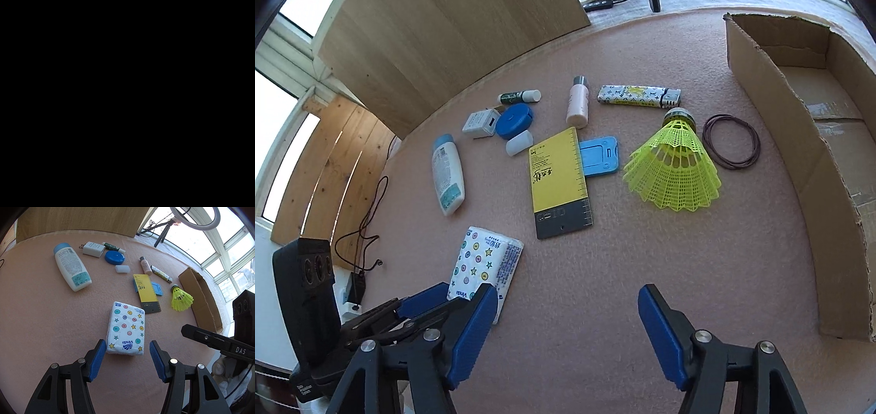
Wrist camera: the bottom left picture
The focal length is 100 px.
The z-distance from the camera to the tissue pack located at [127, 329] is 5.2 in.
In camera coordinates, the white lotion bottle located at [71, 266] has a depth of 5.4 in.
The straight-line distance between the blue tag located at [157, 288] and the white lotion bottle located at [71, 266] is 7.8 in.
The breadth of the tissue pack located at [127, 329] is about 2.1 in.
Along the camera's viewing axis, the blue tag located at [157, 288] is 9.2 in out.
